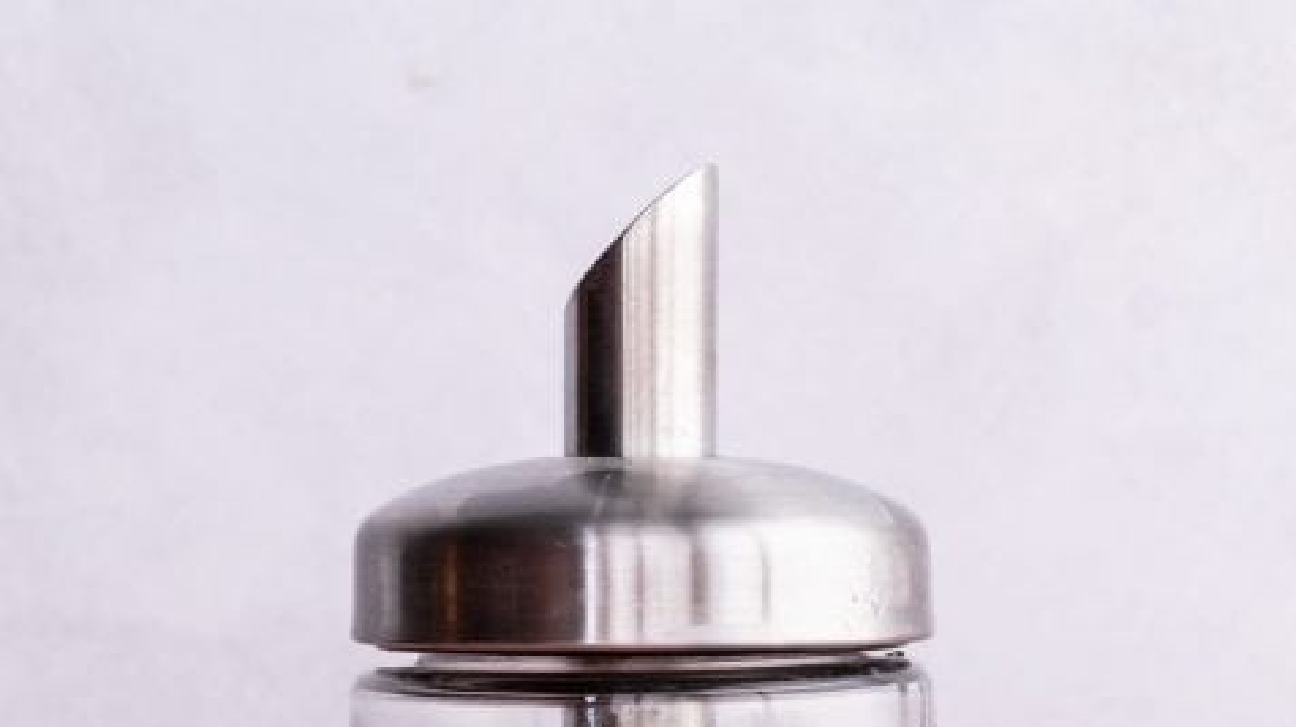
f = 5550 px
(1) Guess how far the jar neck seen at <635, 671> is from the lens. (Unit: cm)
Solution: ~60.3cm.
(2) Relative to the camera, is the spot at <722, 142> farther off than the stainless steel lid seen at <643, 505>? Yes or no?
Solution: Yes.
(3) which one closer to camera, the spot at <611, 74> or the spot at <872, 673>?
Solution: The spot at <872, 673>.
